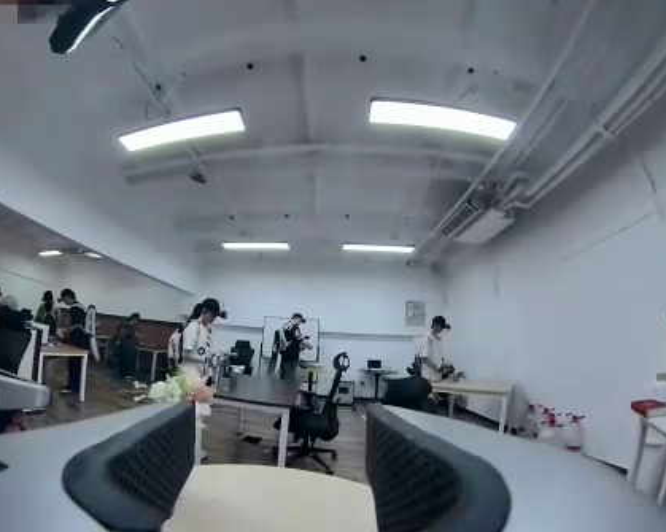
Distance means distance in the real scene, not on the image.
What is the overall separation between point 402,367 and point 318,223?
3.525 meters

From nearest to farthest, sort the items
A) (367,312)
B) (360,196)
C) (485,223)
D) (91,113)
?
1. (91,113)
2. (485,223)
3. (360,196)
4. (367,312)

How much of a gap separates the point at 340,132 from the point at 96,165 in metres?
3.405

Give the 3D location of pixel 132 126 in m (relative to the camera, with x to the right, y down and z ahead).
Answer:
(-2.473, -1.936, 2.224)

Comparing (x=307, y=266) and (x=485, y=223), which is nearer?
(x=485, y=223)

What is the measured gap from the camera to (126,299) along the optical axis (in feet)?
15.536

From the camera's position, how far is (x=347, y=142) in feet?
9.811

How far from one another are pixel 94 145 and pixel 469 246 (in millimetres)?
6585

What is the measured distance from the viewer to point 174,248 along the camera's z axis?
14.177 ft

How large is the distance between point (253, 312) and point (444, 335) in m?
4.366

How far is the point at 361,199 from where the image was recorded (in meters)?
4.029

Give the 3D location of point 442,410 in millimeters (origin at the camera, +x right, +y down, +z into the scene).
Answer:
(2128, 2573, 3921)

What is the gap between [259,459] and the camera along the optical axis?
1.854m

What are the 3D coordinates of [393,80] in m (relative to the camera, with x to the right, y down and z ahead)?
(0.703, -1.931, 2.239)

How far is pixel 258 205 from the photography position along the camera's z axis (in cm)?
413.1

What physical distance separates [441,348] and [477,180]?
89.61 inches

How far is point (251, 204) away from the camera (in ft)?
13.361

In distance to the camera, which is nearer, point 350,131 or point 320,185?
point 350,131

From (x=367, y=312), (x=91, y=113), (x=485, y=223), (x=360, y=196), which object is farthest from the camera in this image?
(x=367, y=312)

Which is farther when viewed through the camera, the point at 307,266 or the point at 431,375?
the point at 307,266

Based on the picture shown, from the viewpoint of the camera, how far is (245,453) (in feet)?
6.321

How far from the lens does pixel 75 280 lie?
446.0cm

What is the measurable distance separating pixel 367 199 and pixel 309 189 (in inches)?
38.70
